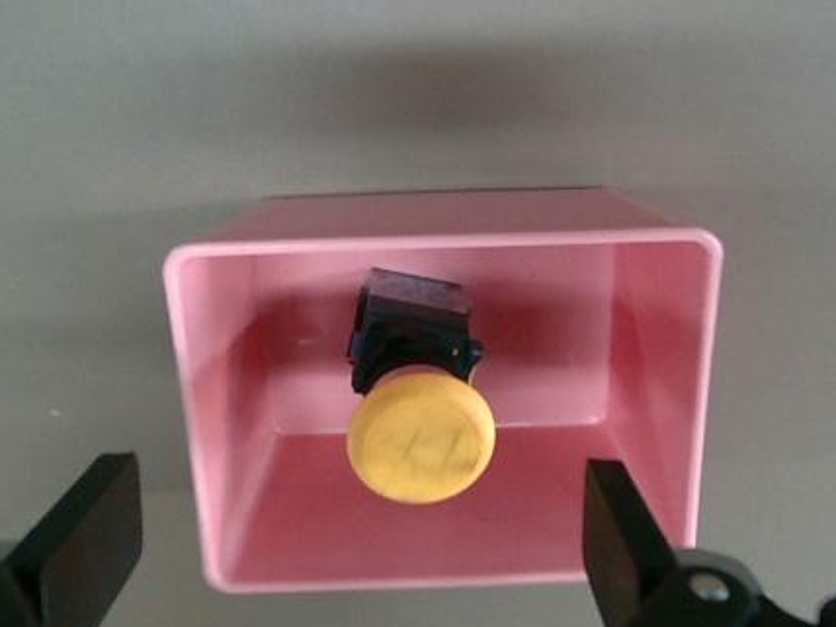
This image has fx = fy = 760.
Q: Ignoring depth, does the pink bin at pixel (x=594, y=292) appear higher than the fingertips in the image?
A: yes
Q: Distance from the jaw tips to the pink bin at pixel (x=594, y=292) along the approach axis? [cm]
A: 11.0 centimetres
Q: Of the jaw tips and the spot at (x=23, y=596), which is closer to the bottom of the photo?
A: the spot at (x=23, y=596)
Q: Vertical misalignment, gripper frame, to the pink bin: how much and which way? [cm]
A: 1.5 centimetres up
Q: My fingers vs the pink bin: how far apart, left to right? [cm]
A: 7.5 centimetres to the right
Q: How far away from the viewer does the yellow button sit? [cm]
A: 19.4 centimetres
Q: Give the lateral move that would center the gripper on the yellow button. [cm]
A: 1.3 centimetres to the right
